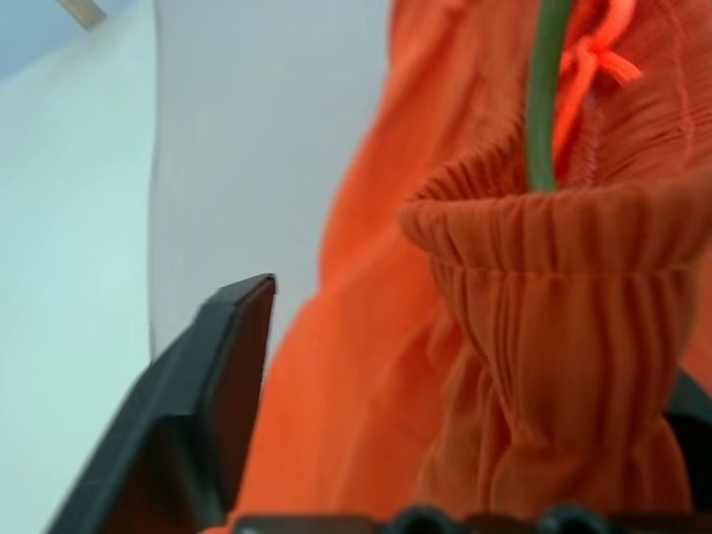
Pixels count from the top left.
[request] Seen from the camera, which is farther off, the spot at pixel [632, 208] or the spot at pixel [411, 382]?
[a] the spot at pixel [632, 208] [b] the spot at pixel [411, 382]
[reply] [b]
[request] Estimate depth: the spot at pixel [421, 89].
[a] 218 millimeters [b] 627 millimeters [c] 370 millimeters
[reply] [a]
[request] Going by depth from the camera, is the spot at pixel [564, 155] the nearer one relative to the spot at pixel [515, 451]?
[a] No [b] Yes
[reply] [a]
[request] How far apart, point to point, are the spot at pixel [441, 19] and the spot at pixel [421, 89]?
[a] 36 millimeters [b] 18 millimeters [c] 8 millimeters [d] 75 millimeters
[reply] [a]
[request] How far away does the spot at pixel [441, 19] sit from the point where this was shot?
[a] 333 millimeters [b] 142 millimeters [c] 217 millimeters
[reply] [c]
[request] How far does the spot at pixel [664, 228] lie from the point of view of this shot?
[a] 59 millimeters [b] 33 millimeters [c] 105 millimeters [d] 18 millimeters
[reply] [a]
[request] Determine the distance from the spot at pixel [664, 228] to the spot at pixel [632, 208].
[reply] 5 millimeters
